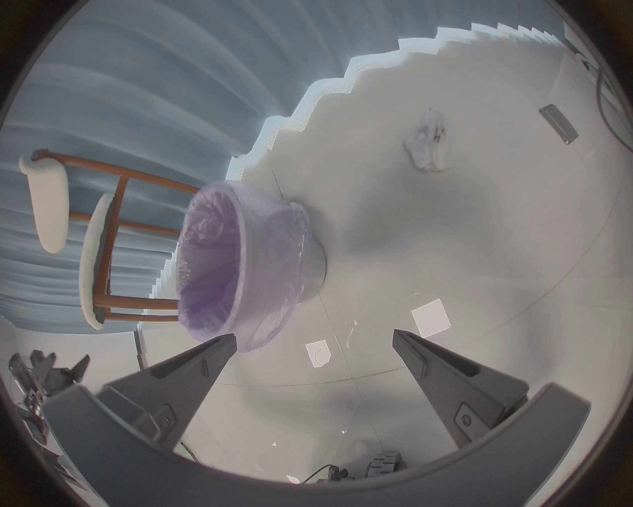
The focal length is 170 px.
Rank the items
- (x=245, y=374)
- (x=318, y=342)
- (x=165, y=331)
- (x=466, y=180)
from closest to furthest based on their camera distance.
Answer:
1. (x=466, y=180)
2. (x=318, y=342)
3. (x=245, y=374)
4. (x=165, y=331)

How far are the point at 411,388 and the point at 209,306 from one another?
1.379 feet

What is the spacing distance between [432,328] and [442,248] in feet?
0.496

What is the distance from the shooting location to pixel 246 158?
0.614 m

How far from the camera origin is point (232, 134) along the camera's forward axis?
459 mm

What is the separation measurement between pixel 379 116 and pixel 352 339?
55.1 centimetres

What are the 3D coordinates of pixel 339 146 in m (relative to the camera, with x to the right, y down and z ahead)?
(0.061, -0.285, 0.410)

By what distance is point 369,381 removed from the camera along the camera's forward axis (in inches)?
11.98

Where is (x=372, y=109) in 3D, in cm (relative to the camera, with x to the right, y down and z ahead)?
(15.5, -39.5, 37.0)

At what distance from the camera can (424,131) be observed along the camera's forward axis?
248 millimetres

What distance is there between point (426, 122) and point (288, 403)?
0.752m

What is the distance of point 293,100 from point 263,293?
601mm

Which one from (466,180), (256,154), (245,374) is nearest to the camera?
(466,180)

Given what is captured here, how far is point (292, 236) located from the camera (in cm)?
23.0

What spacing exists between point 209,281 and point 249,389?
0.464 m

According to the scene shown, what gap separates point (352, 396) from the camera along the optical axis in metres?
0.315

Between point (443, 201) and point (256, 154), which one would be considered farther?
point (256, 154)

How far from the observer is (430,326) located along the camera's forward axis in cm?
26.7

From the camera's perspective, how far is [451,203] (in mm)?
271

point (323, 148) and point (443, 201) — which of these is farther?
point (323, 148)

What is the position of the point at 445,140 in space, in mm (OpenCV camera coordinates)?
(239, -208, 232)

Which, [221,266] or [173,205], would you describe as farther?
[173,205]

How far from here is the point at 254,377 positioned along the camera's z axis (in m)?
0.469
